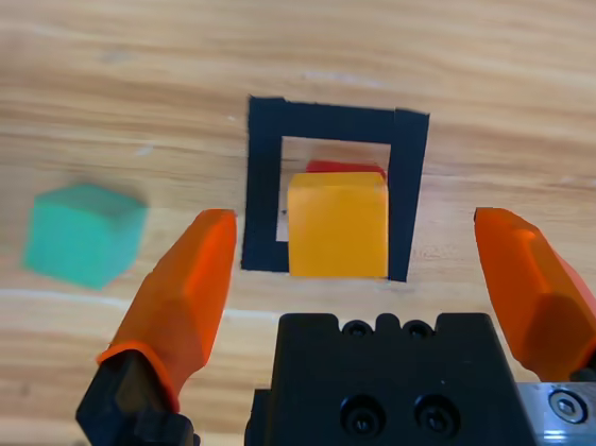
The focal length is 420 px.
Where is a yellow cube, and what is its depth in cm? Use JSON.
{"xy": [338, 234], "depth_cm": 16.8}
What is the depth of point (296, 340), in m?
0.078
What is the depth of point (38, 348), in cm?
26.4
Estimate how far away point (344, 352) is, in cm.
7.6
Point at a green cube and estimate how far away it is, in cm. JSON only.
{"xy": [86, 225], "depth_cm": 20.7}
